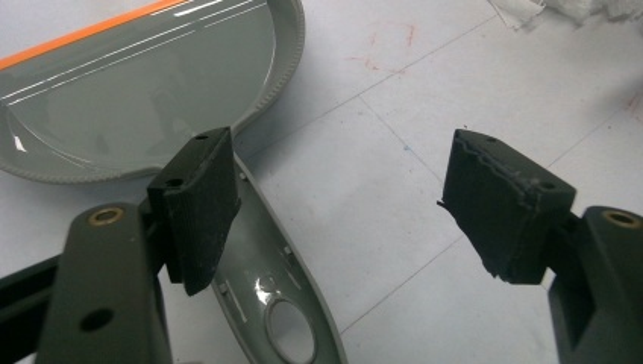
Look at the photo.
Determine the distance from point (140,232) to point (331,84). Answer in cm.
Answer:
14.7
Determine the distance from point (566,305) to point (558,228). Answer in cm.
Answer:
1.7
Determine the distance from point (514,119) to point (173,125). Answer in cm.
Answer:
18.6
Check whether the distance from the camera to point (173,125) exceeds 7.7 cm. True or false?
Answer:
true
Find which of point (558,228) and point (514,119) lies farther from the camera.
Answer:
point (514,119)
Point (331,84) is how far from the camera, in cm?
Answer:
19.1
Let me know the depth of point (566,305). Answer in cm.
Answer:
6.6
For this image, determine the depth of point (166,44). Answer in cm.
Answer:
20.6
